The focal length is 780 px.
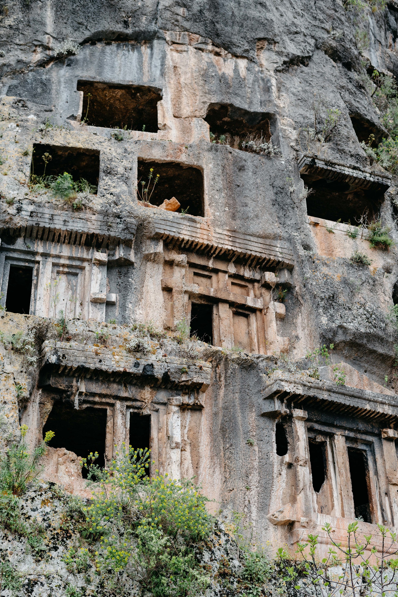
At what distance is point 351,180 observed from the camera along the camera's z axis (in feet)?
65.3

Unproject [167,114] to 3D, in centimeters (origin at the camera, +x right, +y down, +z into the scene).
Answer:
(-80, -464, 1957)

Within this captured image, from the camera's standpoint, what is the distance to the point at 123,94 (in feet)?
65.5

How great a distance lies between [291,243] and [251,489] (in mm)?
6759

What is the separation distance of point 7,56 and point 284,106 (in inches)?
283

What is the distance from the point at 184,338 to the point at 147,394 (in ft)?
6.01

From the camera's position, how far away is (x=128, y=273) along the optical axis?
1699 centimetres

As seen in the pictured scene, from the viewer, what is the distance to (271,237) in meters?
18.3

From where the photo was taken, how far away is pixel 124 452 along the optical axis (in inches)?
454

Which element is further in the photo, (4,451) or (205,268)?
(205,268)

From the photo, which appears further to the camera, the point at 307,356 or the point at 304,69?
the point at 304,69

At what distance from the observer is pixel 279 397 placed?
46.9 ft

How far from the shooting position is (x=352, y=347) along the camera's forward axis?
17401mm

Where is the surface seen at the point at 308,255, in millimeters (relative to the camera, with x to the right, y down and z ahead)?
(2577, -1013, 18258)

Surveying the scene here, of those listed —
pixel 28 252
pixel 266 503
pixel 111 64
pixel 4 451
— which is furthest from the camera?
pixel 111 64

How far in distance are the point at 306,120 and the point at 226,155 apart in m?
3.03

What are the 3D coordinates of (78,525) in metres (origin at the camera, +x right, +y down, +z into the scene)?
(-1.60, 3.02, 10.31)

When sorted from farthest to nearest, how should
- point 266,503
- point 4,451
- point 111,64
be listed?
1. point 111,64
2. point 266,503
3. point 4,451

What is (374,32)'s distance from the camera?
25737 mm

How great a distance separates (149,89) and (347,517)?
11.6m

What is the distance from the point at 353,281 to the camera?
18.2 metres

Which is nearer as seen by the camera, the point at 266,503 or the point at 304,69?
the point at 266,503

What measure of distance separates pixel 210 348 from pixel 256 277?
11.8 ft
